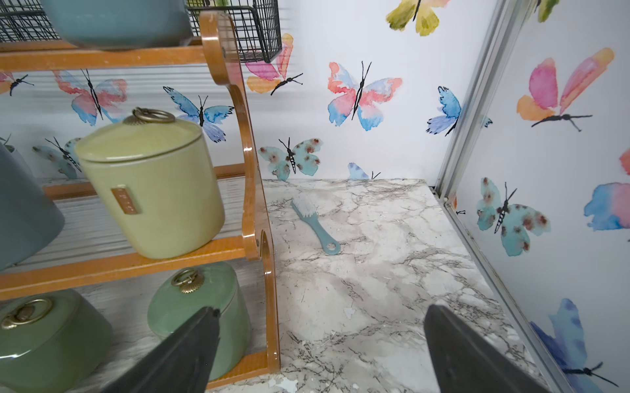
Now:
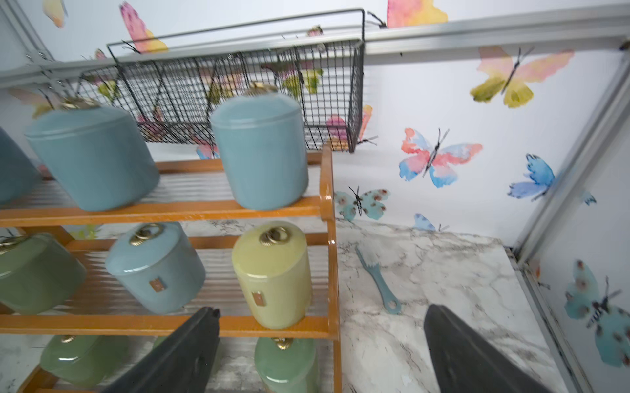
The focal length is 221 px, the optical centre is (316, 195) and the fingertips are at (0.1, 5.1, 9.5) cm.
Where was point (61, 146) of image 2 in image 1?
out of view
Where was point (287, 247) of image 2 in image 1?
[169, 127]
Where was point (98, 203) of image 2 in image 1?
out of view
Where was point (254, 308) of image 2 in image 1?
[122, 221]
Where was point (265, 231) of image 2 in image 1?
[134, 110]
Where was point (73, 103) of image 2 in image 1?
out of view
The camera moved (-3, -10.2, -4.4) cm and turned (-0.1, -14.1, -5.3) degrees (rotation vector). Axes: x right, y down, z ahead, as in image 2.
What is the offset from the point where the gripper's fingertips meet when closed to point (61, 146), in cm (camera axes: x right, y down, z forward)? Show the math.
Same point in image 1: out of view, so can't triangulate
Depth ~ 17.8 cm
Right of the camera ~ -20.7 cm
Down from the camera ~ -3.7 cm
From the fingertips = (right, down, depth) - fingertips = (-20.7, -3.7, 17.8) - (0.1, 5.1, 9.5) = (-20.8, -8.8, 8.3) cm
Would the fingertips close on that exact spot? no
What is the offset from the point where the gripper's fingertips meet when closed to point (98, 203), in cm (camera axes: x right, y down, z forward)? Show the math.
Same point in image 1: out of view, so can't triangulate
Depth ~ 20.5 cm
Right of the camera = (x - centre x) * depth / focal length = (98 - 316) * 20.5 / 221 = -20.2 cm
Down from the camera = (y - centre y) * depth / focal length = (203 - 195) * 20.5 / 221 = 0.7 cm
From the fingertips = (right, down, depth) - fingertips = (-20.2, 0.7, 20.5) - (0.1, 5.1, 9.5) = (-20.3, -4.4, 11.0) cm
Would the fingertips close on that exact spot? no
